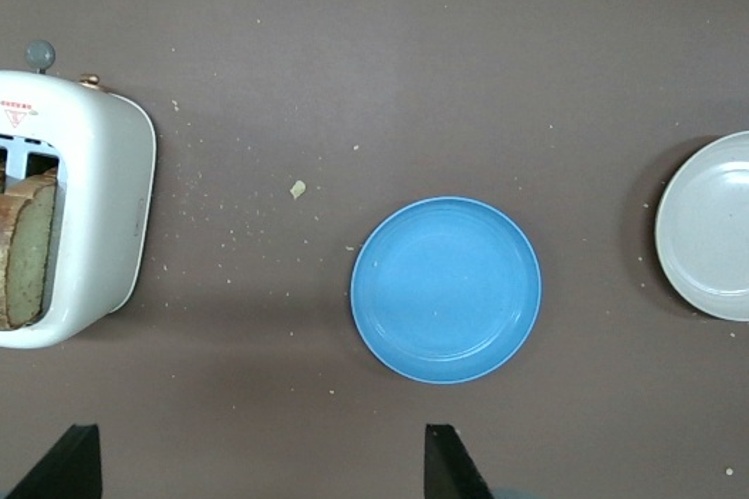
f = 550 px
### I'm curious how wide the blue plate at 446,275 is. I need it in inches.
7.8 inches.

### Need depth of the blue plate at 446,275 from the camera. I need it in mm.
587 millimetres.

